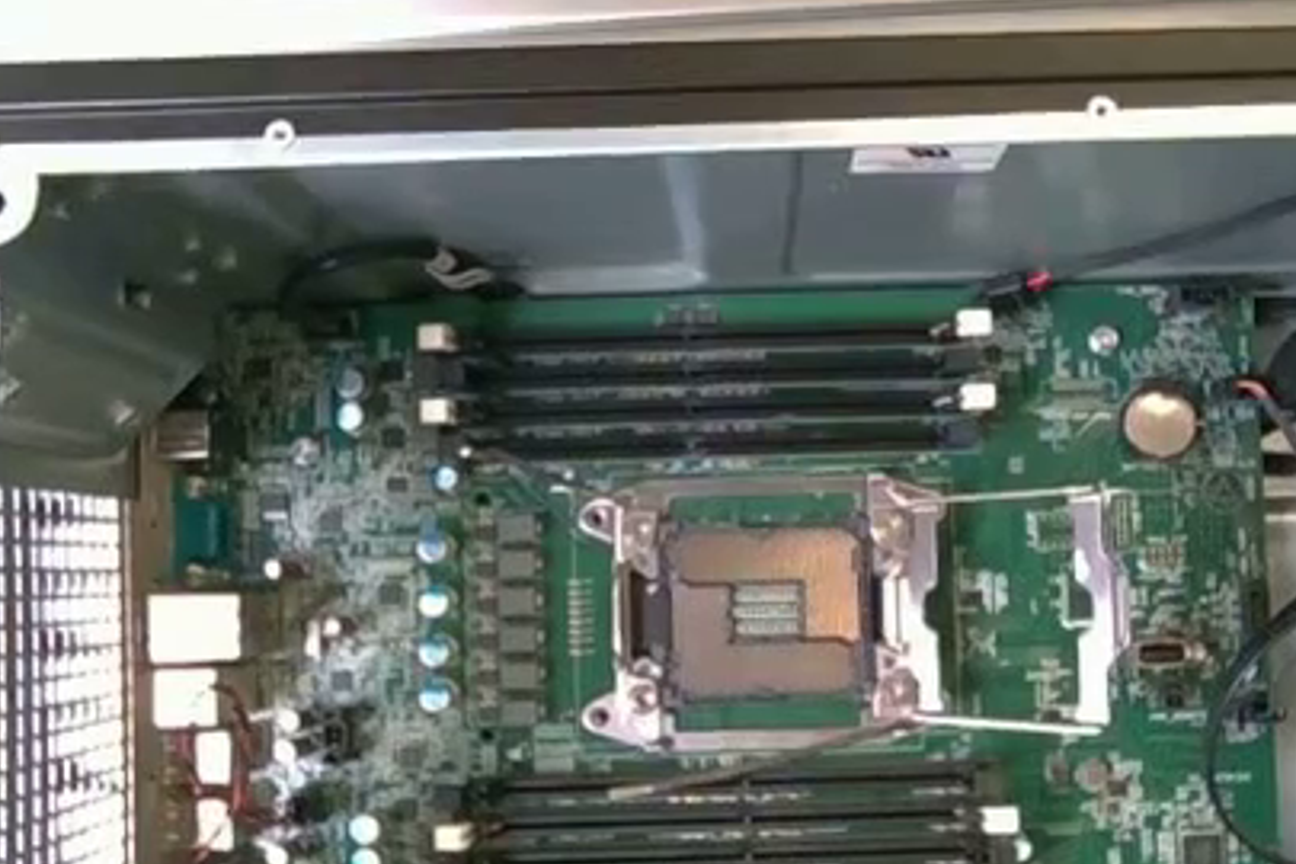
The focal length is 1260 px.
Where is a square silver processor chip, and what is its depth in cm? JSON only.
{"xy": [776, 628], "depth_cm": 35.7}
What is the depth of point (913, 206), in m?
0.289
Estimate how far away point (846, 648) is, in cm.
35.5
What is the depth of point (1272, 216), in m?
0.288
